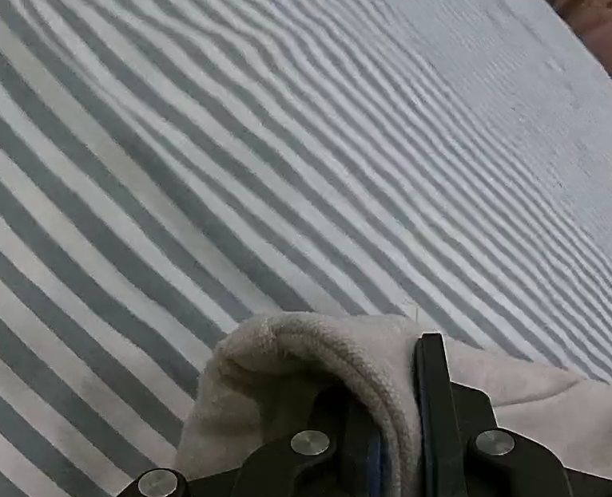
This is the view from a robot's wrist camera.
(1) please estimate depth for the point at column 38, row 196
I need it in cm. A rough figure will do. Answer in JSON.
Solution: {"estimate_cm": 14}
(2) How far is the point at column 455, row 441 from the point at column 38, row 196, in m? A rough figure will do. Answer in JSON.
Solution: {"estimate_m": 0.14}
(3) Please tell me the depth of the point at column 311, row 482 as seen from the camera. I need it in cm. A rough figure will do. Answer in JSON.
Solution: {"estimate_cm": 7}
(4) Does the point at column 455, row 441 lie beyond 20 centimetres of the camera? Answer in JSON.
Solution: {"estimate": false}
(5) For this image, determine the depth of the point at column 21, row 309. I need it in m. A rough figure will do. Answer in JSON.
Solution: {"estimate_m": 0.12}
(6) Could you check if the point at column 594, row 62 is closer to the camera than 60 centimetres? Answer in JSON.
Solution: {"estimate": false}
